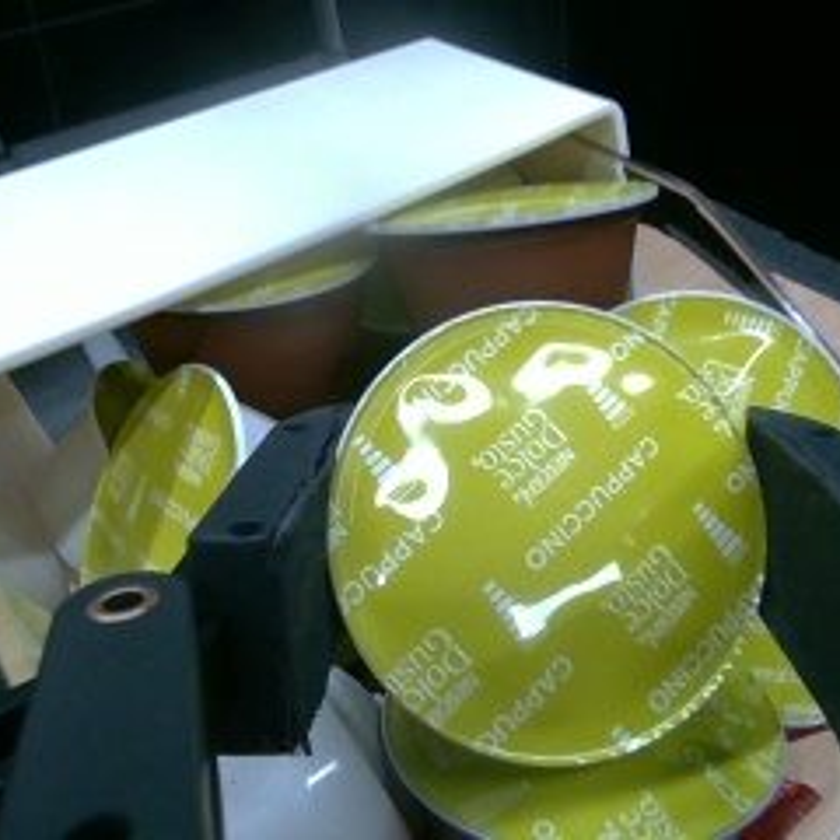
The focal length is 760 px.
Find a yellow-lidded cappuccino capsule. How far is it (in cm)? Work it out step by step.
Pixel: (540, 526)
Edge pixels: (547, 302), (547, 764)
Size in the image = 764 - 302 = 462 px
Actual size ≈ 4.6 cm
Depth = focal length · actual size / size in the image = 760 · 4.6 / 462 = 7.6 cm
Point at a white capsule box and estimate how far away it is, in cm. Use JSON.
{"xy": [169, 194], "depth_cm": 13.4}
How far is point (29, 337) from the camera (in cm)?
10.5
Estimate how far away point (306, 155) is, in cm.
14.1
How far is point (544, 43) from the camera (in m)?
2.037
